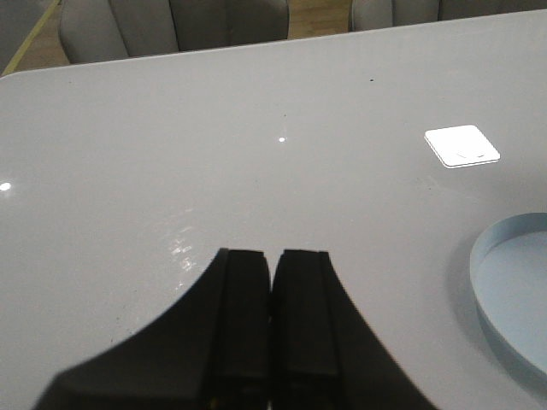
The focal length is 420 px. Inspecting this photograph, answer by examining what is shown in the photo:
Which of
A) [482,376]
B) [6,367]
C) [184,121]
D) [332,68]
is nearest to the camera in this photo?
[482,376]

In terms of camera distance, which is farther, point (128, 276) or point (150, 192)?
point (150, 192)

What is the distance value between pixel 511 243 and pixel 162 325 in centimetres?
42.3

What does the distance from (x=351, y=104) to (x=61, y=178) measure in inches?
16.06

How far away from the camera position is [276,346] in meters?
0.080

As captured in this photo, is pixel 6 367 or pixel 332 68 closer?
pixel 6 367

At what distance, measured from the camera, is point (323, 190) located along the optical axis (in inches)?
19.18

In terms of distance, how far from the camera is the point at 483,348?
0.341 meters

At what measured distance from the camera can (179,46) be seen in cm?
101.5

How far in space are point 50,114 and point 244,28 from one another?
49.0 centimetres

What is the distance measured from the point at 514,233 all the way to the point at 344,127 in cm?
24.8

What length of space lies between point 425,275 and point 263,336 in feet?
1.148

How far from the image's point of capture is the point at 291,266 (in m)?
0.107

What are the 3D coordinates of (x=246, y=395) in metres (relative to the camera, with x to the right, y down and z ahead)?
(-0.005, 0.035, 0.070)

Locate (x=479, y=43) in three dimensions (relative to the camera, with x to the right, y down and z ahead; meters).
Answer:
(0.362, -0.252, 0.745)

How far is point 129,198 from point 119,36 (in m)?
0.578

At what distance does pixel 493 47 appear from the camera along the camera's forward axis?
0.728 metres

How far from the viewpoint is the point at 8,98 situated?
684 millimetres

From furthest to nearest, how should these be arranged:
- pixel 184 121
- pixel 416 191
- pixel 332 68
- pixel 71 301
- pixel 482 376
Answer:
pixel 332 68 → pixel 184 121 → pixel 416 191 → pixel 71 301 → pixel 482 376

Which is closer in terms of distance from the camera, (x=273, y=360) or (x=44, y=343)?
(x=273, y=360)

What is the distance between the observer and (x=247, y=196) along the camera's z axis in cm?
48.7

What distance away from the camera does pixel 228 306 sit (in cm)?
8.9

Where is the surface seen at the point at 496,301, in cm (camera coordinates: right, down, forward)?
(19.4, 10.1, 37.0)
